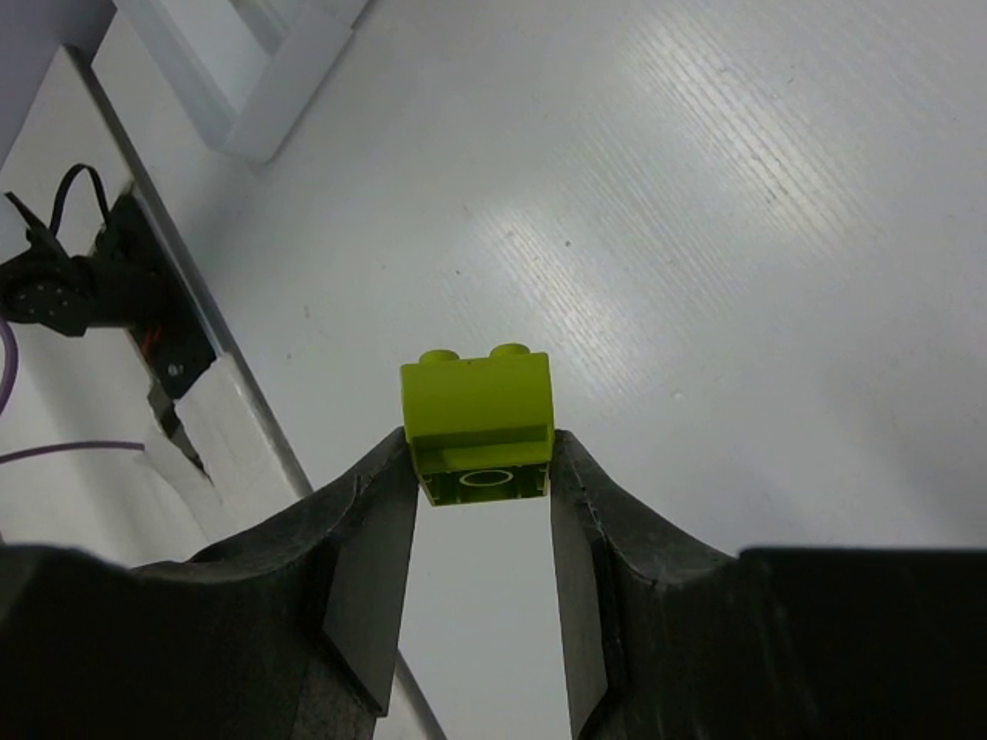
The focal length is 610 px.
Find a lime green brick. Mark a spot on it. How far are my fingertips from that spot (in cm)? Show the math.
Where the fingertips would meet: pixel (484, 441), depth ≈ 14.9 cm
Lime green brick: pixel (478, 415), depth ≈ 12.6 cm
Ahead = object depth - fingertip depth = 12.6 - 14.9 = -2.3 cm
Right of the fingertips ≈ 0.0 cm
Down from the fingertips ≈ -0.8 cm
Straight-line distance = sqrt(ahead^2 + right^2 + down^2) = sqrt((-2.3)^2 + 0.0^2 + (-0.8)^2) = 2.4 cm
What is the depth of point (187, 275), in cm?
54.2
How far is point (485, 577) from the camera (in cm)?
39.9
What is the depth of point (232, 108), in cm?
49.3
